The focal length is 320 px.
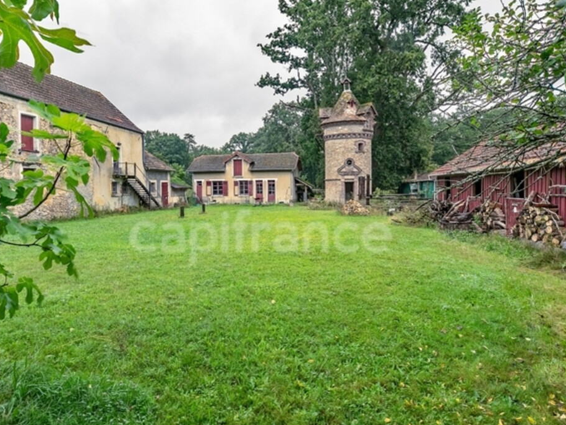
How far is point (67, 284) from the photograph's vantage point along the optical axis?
5270 mm

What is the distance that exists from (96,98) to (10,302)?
68.9ft

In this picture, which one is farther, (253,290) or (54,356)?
(253,290)

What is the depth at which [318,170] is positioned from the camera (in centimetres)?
2948

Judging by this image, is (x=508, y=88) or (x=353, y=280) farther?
(x=353, y=280)

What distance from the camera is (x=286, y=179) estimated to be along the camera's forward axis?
90.1ft

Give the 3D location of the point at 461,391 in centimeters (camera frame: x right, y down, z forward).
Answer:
(150, 151, 295)

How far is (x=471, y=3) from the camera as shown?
77.7 ft

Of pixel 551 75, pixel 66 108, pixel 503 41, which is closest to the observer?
pixel 551 75

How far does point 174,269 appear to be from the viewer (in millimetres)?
6250

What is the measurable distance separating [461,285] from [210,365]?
444 centimetres

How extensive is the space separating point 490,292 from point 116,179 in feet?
58.5

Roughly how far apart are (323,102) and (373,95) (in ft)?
12.8

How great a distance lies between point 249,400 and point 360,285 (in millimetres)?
3309

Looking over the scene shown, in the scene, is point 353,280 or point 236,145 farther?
point 236,145

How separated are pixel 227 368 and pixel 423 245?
7541 mm

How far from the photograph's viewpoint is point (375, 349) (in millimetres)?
3579

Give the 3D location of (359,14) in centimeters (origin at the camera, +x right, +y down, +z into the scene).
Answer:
(533, -1392, 2253)

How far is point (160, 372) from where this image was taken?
2996mm

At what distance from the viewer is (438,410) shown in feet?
8.90

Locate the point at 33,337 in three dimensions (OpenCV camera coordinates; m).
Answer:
(-2.72, 1.35, 3.42)

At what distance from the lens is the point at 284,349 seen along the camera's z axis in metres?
3.50

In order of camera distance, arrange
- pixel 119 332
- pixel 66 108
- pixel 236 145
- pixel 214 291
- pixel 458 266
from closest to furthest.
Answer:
pixel 119 332, pixel 214 291, pixel 458 266, pixel 66 108, pixel 236 145
